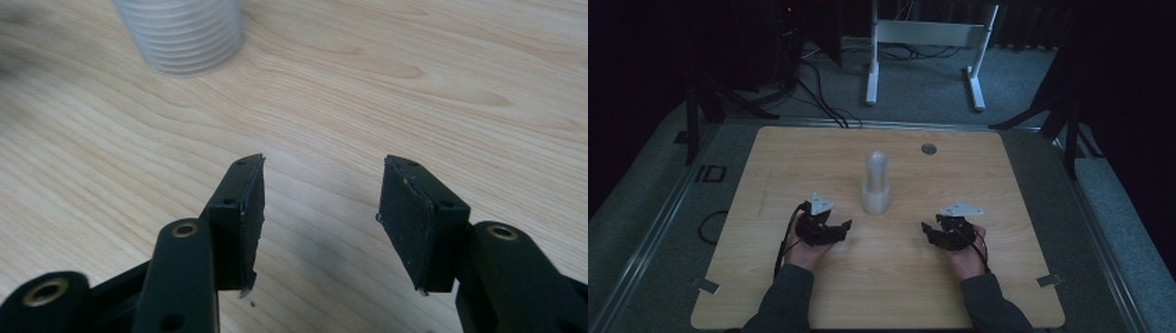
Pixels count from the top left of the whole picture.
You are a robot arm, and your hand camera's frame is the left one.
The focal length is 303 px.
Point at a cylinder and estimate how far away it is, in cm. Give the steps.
Location: (183, 35)
Opposite edges: (132, 37), (243, 37)
Span in pixels = 243 - 132 = 111 px
True span: about 6.5 cm
Distance = focal length * true span / span in pixels = 303 * 6.5 / 111 = 17.7 cm
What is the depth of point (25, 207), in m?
0.14
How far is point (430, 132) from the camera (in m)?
0.16
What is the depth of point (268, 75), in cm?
18.7
